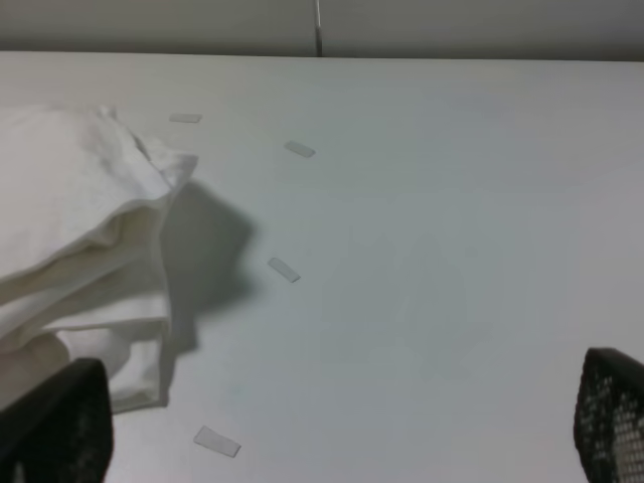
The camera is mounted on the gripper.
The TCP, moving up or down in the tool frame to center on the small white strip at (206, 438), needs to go 150 mm down.
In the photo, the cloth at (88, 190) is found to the left of the gripper.
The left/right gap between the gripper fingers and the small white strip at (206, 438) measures 66 mm left.
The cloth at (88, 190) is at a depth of 331 mm.
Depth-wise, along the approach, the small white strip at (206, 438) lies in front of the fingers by 168 mm.
